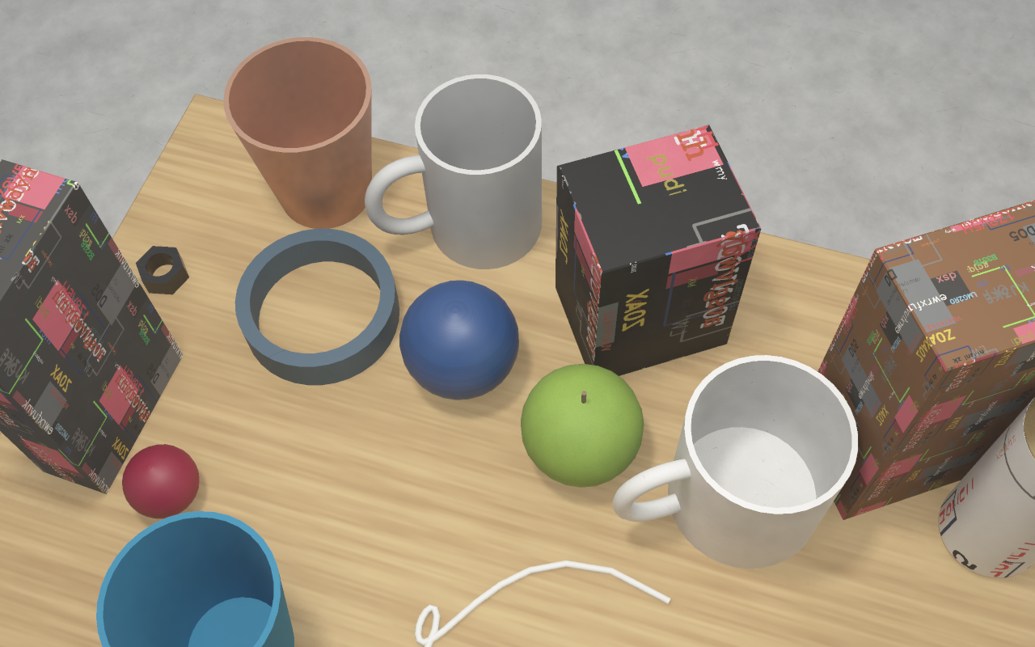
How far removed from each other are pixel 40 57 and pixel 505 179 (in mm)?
1371

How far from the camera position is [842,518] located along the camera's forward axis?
616 millimetres

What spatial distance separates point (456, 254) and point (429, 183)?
0.06m

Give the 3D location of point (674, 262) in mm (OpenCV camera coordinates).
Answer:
(78, -30, 564)

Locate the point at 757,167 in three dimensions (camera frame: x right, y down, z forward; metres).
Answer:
(0.339, -0.220, 1.613)

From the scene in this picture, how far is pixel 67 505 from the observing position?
2.070ft

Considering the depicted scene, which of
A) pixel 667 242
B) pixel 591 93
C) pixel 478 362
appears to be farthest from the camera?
pixel 591 93

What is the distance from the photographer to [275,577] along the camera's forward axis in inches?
20.13

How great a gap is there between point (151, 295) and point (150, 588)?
0.21 meters

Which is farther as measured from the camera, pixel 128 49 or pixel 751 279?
pixel 128 49

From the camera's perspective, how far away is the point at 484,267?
696 millimetres

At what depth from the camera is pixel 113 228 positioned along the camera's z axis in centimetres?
158.8

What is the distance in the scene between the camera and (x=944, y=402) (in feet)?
1.61

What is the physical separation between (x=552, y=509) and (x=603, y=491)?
3.0 cm

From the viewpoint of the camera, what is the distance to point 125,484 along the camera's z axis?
60.2cm

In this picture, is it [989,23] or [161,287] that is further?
[989,23]

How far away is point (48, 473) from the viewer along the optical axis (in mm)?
638

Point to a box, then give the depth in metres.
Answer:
[652, 250], 0.556 metres
